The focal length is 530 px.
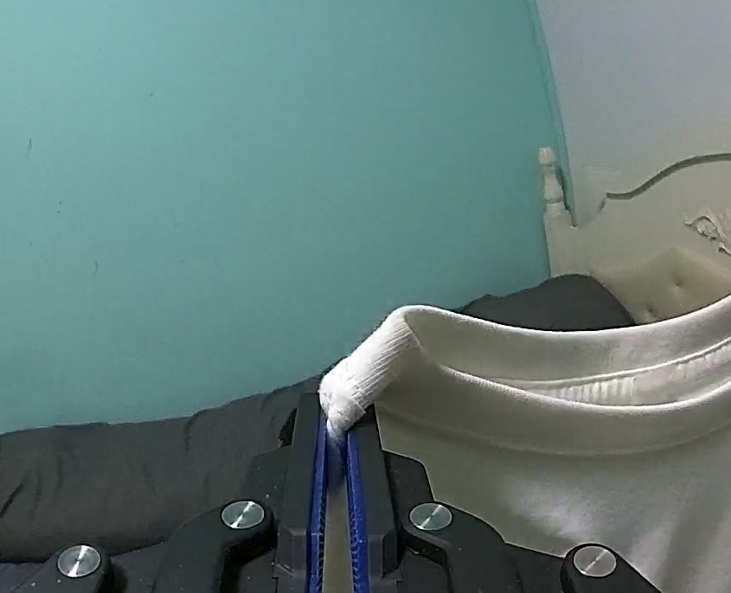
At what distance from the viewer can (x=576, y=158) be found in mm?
1459

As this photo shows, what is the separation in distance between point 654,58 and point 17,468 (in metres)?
1.83

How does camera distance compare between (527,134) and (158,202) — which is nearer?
(158,202)

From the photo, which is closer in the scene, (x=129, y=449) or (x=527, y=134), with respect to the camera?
(x=129, y=449)

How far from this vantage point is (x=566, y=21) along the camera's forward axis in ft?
4.23

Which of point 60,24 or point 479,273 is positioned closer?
point 60,24

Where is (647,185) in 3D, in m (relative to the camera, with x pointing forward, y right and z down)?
(1.210, 0.726, -0.272)

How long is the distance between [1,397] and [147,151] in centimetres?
79.8

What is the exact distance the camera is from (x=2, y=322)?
1.18 meters

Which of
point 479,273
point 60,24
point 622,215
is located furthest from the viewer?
point 479,273

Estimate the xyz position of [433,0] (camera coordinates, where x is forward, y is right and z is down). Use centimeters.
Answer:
(135.2, 20.6, -84.2)

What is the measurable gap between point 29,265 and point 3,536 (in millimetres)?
692

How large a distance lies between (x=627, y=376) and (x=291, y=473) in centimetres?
11.1

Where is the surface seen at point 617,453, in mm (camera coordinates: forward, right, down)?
(141, 75, 47)

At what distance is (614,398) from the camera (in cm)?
14.8

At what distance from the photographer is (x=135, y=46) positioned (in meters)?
1.15

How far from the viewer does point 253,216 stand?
1.34m

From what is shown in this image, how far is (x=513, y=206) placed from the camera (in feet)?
5.16

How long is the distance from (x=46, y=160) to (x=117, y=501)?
2.787ft

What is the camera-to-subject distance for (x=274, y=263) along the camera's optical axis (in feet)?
4.56

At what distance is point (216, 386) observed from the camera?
140.7 cm

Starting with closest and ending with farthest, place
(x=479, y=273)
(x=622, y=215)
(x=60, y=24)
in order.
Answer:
(x=60, y=24), (x=622, y=215), (x=479, y=273)

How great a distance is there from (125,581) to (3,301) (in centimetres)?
143.2
